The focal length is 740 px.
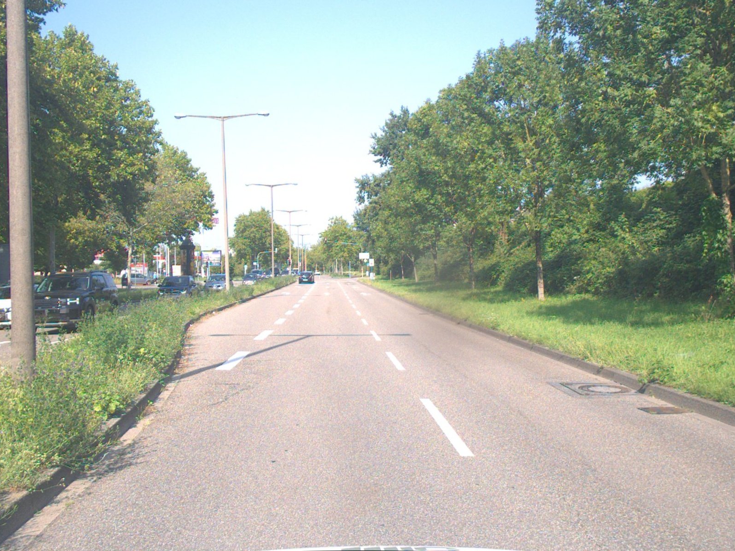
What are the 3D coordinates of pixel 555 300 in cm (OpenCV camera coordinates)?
(737, 96, 2915)

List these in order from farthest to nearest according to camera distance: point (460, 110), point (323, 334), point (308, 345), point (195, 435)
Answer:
1. point (460, 110)
2. point (323, 334)
3. point (308, 345)
4. point (195, 435)

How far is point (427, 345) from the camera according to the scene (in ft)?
54.9

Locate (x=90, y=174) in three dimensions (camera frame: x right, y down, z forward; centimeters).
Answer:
(-1421, -497, 3794)

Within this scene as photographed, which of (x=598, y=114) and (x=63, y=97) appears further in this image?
(x=63, y=97)

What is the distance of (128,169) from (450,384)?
105 ft

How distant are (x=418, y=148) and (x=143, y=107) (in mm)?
15607

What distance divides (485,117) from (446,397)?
22.5 m

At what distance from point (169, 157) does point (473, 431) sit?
212 ft

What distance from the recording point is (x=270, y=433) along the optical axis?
7227 mm

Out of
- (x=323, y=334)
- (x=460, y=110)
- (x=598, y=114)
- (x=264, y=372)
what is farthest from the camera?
(x=460, y=110)

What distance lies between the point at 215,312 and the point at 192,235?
42.7m

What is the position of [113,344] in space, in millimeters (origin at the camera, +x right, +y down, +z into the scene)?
(-3147, 819, 9178)

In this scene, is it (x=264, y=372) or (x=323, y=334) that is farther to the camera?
(x=323, y=334)

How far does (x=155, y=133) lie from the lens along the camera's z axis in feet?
133

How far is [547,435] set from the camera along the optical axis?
7249 mm

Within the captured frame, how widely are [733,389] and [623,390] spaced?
79.3 inches

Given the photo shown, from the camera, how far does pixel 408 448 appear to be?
668 cm

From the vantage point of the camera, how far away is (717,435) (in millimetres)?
7290

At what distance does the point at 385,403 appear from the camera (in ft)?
29.8

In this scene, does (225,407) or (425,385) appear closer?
(225,407)

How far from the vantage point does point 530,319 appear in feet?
66.5

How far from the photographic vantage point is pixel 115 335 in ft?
31.4
